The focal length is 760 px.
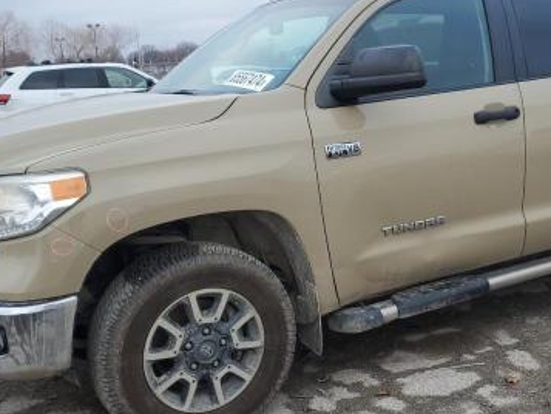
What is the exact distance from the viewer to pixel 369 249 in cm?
341

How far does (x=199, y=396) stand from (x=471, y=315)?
6.14 feet

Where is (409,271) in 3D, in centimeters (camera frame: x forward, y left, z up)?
(353, -63, -30)

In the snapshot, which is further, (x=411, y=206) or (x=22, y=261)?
(x=411, y=206)

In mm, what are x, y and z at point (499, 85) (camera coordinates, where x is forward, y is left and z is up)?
(3709, -1113, 604)

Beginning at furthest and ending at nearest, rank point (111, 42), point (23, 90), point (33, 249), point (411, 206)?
point (111, 42) > point (23, 90) > point (411, 206) > point (33, 249)

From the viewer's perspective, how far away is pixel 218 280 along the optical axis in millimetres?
3089

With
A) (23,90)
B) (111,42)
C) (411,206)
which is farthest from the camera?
(111,42)

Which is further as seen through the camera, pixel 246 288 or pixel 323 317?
pixel 323 317

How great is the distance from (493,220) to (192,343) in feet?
5.26

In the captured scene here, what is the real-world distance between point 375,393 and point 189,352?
93cm

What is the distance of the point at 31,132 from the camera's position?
9.87 feet

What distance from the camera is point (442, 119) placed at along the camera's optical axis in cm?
351

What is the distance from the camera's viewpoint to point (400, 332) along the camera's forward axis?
419 cm

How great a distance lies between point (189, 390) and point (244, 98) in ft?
4.00

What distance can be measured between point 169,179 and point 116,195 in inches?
8.2

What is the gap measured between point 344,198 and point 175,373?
101 centimetres

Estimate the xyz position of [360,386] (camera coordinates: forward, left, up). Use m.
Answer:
(3.57, -0.40, -0.85)

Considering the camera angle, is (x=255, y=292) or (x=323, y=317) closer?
(x=255, y=292)

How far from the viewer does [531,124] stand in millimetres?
3729

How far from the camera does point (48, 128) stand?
9.92 feet

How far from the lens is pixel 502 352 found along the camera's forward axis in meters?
3.79

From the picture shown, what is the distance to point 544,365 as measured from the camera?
11.8 feet
